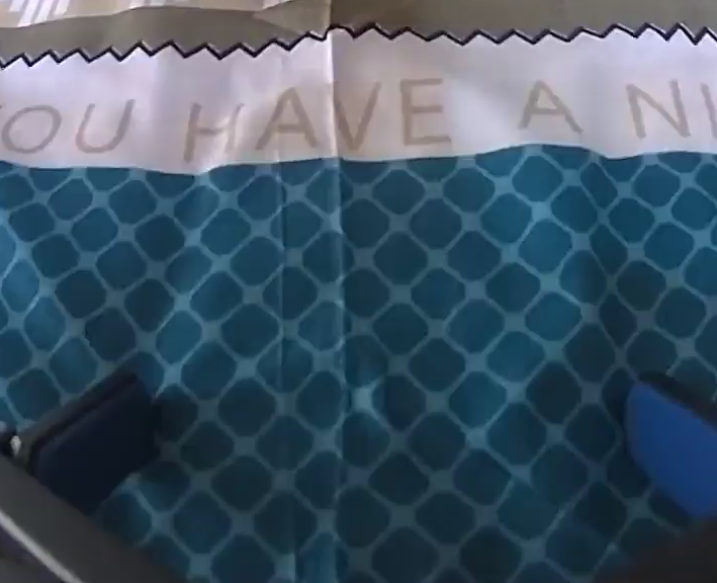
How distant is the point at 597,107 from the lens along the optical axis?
0.171 meters

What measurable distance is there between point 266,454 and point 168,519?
0.022 metres

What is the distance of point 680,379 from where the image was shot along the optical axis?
13.8 cm

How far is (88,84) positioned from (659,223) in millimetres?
145

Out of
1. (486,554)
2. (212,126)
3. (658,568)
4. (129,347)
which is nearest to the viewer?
(658,568)

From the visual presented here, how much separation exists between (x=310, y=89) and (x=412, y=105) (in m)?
0.025

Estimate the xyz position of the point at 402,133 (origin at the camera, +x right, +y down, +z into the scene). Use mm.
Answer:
(10, -36, 168)

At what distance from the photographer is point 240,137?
170 mm

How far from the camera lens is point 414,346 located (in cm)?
14.4

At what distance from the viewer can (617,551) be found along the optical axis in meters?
0.122

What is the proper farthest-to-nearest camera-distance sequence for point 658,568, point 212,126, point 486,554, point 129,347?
1. point 212,126
2. point 129,347
3. point 486,554
4. point 658,568

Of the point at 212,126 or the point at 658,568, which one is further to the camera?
the point at 212,126

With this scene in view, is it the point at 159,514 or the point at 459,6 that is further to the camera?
the point at 459,6

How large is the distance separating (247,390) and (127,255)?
41 millimetres

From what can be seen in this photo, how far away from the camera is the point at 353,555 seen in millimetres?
125

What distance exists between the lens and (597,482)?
0.422 ft

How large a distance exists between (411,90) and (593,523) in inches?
4.18

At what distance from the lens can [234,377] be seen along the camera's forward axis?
143mm

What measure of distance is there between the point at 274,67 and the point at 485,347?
8.9cm

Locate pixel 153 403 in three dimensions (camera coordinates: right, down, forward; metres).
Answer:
(-0.039, 0.022, 0.140)

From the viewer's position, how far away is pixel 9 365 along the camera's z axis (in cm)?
14.5

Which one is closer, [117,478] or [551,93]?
[117,478]

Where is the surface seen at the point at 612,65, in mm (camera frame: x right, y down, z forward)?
(64, -57, 177)
